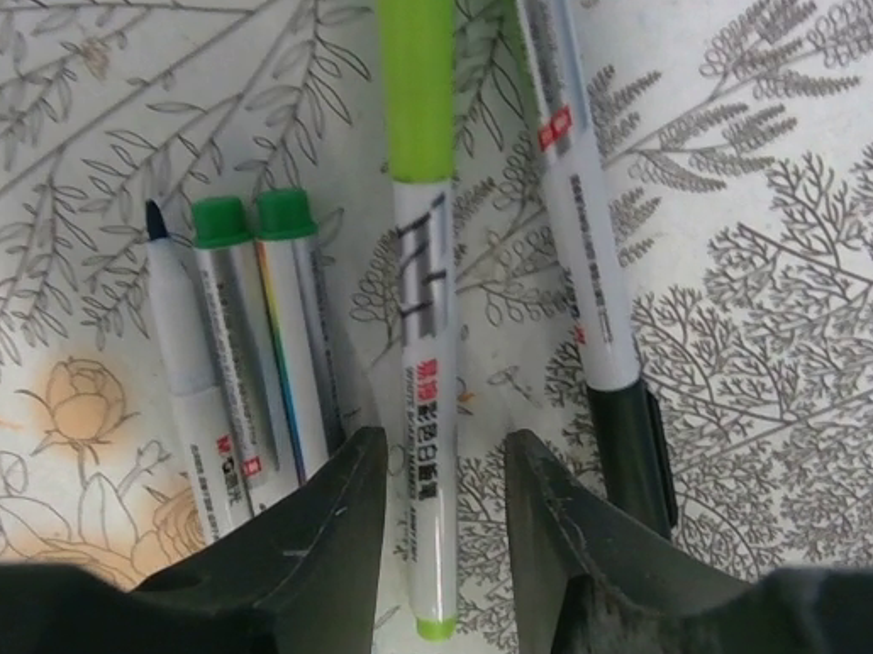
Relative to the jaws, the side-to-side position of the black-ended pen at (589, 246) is 25 mm right.
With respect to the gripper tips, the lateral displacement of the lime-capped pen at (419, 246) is 4 mm left.
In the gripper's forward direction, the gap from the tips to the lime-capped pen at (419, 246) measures 12 mm.
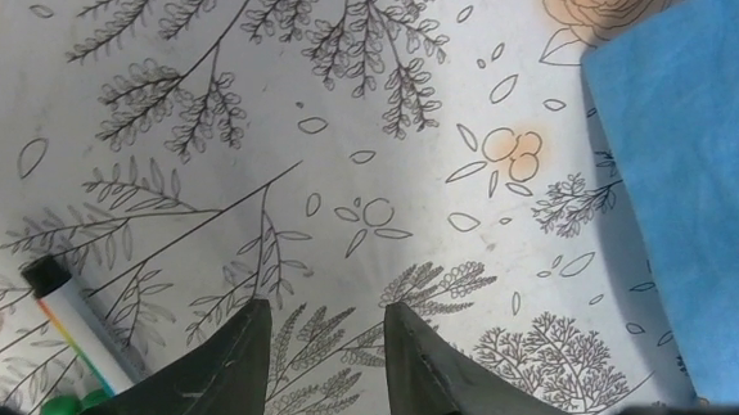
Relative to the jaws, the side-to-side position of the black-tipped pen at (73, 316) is 63 mm left.
